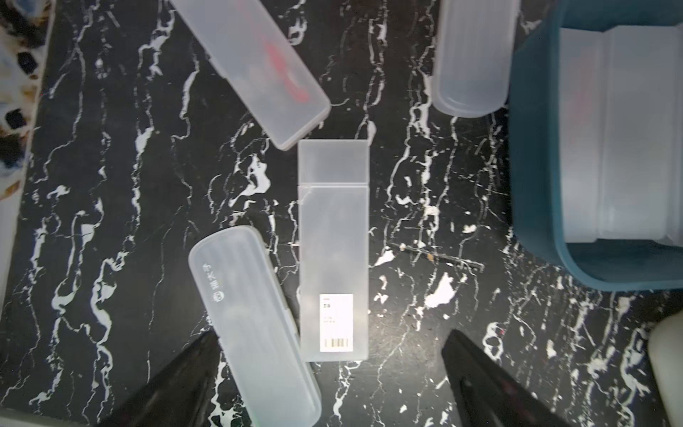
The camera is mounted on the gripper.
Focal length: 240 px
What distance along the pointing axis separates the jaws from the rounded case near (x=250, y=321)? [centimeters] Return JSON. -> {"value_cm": 11}
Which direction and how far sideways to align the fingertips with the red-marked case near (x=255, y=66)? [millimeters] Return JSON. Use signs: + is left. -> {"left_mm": 74}
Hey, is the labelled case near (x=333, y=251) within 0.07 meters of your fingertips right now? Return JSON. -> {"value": false}
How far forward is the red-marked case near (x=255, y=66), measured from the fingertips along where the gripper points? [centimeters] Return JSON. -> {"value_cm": 20}
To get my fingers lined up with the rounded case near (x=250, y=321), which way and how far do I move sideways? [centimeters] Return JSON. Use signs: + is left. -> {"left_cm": 9}
